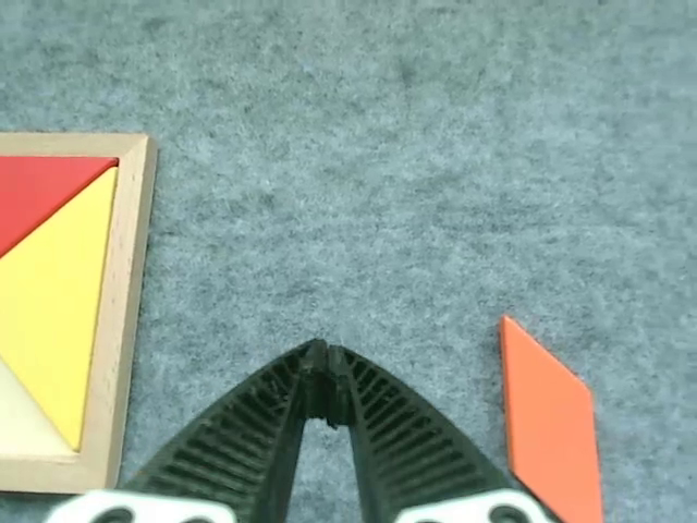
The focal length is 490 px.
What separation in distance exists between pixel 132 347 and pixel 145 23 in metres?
0.125

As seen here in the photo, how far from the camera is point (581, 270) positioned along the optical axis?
16.8cm

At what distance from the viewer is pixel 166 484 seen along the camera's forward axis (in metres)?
0.079

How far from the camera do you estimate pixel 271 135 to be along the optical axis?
0.596ft

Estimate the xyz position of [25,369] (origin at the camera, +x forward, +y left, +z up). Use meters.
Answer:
(0.159, 0.109, -0.035)

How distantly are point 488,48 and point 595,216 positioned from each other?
7.4 cm

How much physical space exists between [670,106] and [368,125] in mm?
110

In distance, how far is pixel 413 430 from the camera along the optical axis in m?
0.093

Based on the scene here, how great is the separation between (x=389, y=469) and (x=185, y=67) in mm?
168

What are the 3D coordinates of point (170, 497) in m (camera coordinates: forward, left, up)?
(0.076, 0.030, -0.036)

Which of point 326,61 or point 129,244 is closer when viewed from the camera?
point 129,244

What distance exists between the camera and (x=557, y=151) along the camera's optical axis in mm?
177

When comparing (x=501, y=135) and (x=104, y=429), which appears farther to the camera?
(x=501, y=135)

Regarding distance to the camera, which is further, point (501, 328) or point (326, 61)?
point (326, 61)

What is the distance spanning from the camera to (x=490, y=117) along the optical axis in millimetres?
181

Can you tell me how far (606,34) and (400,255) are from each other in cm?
11.6

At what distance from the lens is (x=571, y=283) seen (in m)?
0.168

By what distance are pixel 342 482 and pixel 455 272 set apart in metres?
0.078

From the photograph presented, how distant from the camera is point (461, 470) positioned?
83 millimetres

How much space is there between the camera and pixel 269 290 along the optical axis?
0.170 m

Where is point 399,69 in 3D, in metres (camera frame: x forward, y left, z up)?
(0.185, -0.014, 0.072)
